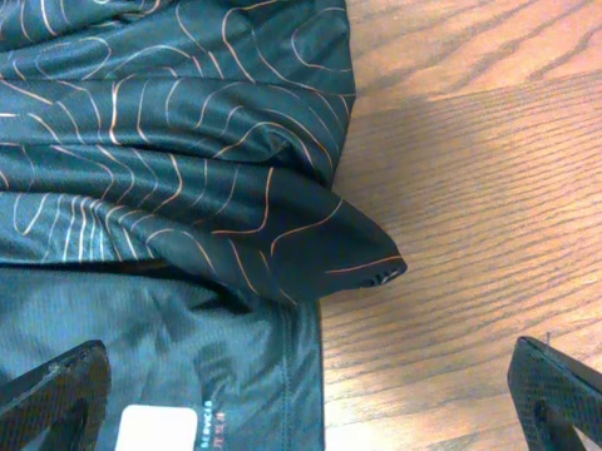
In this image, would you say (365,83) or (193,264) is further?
(365,83)

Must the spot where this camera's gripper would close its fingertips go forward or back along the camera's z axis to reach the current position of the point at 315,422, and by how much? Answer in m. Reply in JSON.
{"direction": "forward", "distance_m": 0.106}

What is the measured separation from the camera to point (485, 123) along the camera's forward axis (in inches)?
9.35

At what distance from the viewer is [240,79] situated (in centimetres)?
23.6

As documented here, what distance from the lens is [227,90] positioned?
227 millimetres

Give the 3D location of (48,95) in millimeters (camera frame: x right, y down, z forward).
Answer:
(-144, -74, 232)

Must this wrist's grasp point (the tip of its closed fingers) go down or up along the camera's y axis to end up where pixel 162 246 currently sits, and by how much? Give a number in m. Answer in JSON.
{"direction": "up", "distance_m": 0.024}

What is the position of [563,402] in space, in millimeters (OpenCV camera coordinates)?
(49, 33, 74)

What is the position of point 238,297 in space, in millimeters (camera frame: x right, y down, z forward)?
(-32, 37, 212)

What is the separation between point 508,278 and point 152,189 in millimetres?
199

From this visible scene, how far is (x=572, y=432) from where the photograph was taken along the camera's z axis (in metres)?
0.078

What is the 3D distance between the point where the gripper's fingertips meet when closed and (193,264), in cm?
12.0

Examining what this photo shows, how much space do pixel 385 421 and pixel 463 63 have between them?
0.689 feet

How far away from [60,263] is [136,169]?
0.063 m

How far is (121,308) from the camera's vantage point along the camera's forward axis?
21.0 cm

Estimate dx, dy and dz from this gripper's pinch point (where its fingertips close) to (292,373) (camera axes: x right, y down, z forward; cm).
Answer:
(-0.5, 4.0, 11.0)

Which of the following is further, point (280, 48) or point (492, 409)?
point (280, 48)

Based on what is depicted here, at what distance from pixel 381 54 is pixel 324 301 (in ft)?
0.500

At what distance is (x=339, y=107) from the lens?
0.232m

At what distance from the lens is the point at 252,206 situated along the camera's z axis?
0.219 m

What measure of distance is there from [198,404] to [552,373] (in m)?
0.171

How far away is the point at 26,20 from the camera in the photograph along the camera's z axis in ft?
0.778

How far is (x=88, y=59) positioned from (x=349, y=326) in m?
0.213

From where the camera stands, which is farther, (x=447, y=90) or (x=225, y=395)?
(x=447, y=90)

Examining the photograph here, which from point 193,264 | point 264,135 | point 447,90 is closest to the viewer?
point 193,264

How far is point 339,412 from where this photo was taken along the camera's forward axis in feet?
0.666

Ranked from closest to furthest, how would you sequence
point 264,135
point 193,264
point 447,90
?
point 193,264
point 264,135
point 447,90
